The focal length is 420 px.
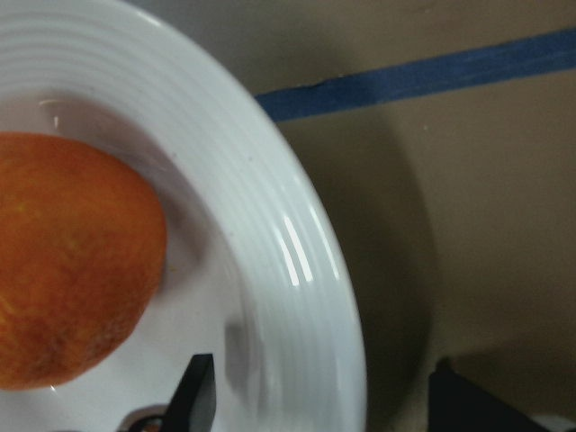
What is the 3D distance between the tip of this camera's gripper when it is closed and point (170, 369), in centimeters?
5.8

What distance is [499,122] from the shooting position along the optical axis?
0.372 feet

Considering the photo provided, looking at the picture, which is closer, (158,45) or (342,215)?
(158,45)

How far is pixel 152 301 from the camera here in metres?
0.159

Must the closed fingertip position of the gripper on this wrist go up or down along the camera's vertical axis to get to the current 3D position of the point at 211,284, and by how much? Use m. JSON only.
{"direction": "up", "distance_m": 0.034}

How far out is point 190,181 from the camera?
0.405 ft

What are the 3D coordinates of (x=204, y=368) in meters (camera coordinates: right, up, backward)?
(-0.028, -0.050, -0.137)

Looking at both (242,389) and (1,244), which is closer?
(1,244)

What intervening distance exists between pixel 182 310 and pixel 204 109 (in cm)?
7.9

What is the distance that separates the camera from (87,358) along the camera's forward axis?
0.120 meters

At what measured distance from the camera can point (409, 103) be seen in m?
0.121

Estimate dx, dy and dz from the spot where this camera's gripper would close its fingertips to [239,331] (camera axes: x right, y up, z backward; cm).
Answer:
(-2.9, 1.9, 1.9)

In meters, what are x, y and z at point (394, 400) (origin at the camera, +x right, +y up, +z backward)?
(0.034, -0.060, -0.137)

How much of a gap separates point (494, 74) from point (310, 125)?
0.053 metres

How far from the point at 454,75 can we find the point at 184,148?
7.8 centimetres

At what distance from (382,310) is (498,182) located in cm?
5.2

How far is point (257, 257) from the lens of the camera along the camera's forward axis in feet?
0.383

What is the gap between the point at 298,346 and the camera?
0.115 meters

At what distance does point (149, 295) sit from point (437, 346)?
0.092 meters

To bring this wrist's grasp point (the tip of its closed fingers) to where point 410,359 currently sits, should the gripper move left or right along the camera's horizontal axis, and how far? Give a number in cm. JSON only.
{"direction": "right", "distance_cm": 2.7}

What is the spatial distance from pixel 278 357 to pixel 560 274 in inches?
3.18

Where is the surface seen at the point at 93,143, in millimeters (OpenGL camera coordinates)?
(-67, 25, -142)

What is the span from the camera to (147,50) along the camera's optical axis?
11.4cm

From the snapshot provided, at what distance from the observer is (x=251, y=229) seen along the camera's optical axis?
11.5 cm
